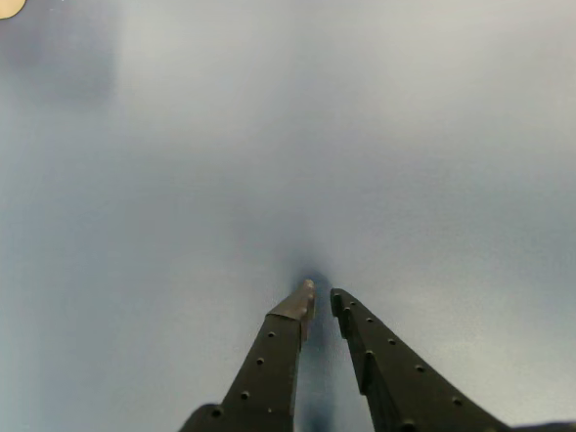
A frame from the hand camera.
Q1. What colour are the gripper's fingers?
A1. Dark grey or black

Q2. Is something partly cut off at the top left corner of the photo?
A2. Yes, a small tan, rounded object is cut off at the top left corner.

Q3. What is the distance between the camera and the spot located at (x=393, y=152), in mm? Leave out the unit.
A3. 129

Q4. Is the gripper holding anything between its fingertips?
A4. No, nothing

